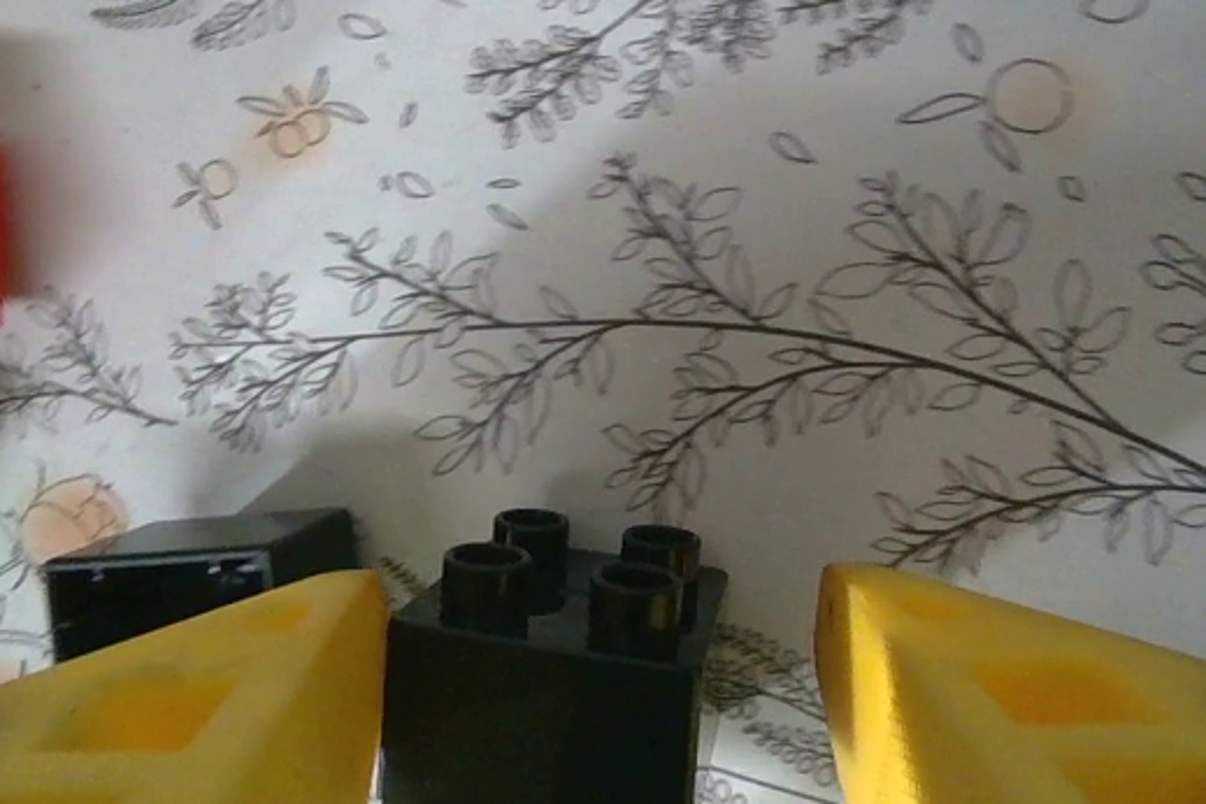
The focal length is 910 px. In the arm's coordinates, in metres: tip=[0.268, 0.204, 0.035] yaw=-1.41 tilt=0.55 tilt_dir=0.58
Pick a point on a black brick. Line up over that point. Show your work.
Black brick: pixel (540, 723)
Spot straight below the gripper: (603, 614)
Gap right in the picture ~ -0.003 m
Gap up in the picture ~ -0.008 m
Picture right, in the arm's axes = (cos(yaw), sin(yaw)) = (cos(-1.41), sin(-1.41)) = (0.160, -0.987)
Picture up, in the arm's axes = (-sin(yaw), cos(yaw)) = (0.987, 0.160)
Move = gap right * picture right + gap up * picture up = -0.003 * (0.160, -0.987) + (-0.008) * (0.987, 0.160) = (-0.008, 0.002) m
Target = tip + move = (0.268, 0.204) + (-0.008, 0.002) = (0.260, 0.206) m
Distance to move = sqrt((-0.008)**2 + 0.002**2) = 0.008 m
Lined up already (within 0.02 m)? 0.008 < 0.02, so yes
